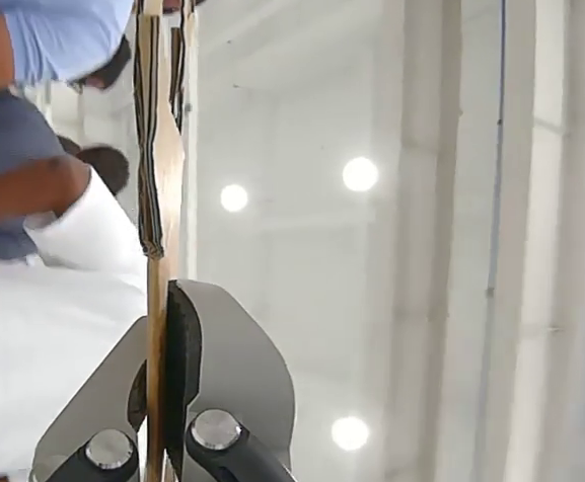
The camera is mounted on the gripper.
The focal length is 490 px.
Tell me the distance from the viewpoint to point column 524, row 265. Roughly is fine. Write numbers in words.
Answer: Three hundred ten centimetres.
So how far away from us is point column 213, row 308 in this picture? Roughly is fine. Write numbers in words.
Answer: Eleven centimetres.
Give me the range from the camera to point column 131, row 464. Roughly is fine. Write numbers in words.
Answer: Eight centimetres.
